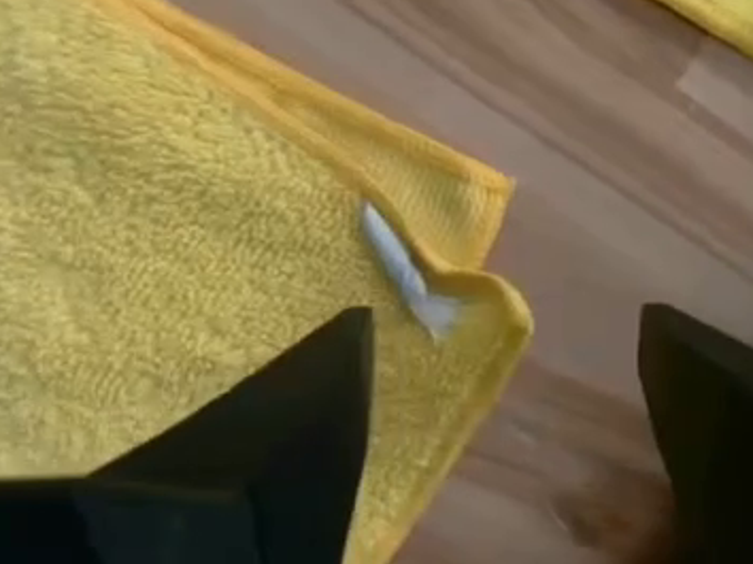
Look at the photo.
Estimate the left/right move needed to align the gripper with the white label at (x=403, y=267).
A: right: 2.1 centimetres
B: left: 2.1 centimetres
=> B: left: 2.1 centimetres
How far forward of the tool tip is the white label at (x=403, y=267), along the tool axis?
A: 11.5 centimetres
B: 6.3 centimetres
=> B: 6.3 centimetres
